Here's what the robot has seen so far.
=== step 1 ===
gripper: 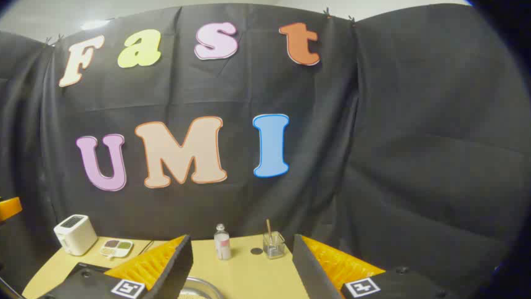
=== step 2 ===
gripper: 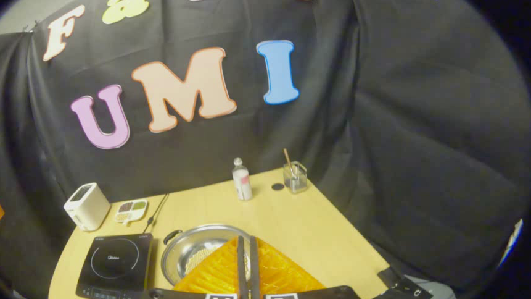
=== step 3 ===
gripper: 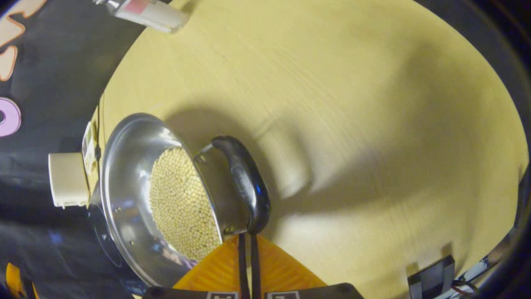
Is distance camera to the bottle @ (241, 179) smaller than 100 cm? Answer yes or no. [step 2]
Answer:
yes
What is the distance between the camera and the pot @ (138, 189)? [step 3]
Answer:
around 26.7 cm
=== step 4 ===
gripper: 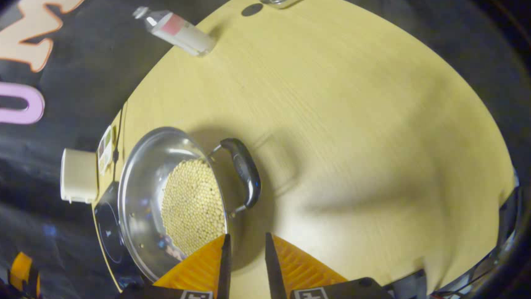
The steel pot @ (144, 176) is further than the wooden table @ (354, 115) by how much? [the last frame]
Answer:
around 8.9 cm
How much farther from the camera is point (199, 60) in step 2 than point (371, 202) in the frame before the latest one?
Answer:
50.3 cm
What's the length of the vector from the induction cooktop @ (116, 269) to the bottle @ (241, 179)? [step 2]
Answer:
around 56.7 cm
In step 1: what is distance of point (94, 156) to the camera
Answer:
around 63.8 cm
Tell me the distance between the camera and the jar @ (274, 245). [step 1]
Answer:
around 72.2 cm
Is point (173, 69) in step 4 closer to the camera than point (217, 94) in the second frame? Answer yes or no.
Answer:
yes
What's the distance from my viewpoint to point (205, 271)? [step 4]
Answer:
around 8.3 cm
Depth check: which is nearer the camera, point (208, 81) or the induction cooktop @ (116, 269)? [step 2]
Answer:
the induction cooktop @ (116, 269)
